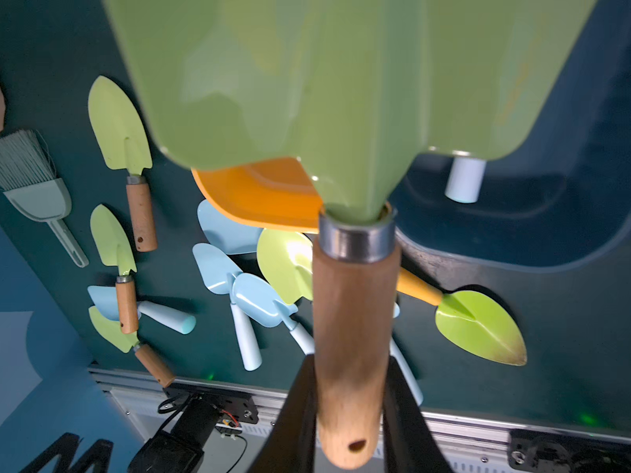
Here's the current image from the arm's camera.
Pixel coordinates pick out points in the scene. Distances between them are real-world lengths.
From the spot at pixel (336, 380) to the spot at pixel (592, 99) it is 25.9 centimetres.
From the viewpoint of this photo, the spot at pixel (430, 245) is 19.9 centimetres away.
As the crow flies, the spot at pixel (476, 397) to the spot at pixel (563, 446) is 11.3 centimetres.
In this photo, of the spot at pixel (316, 273) and the spot at pixel (563, 446), the one closer to the camera is the spot at pixel (316, 273).
Seen from the camera, the spot at pixel (197, 202) lies at a depth of 33.8 centimetres.
The Euclidean distance from the spot at pixel (430, 245) to the spot at pixel (316, 273) measures 16.5 centimetres.
The spot at pixel (336, 380) is at a depth of 7.1 centimetres.
When the spot at pixel (476, 397) and the spot at pixel (592, 99) are compared by distance to the camera, the closer is the spot at pixel (592, 99).
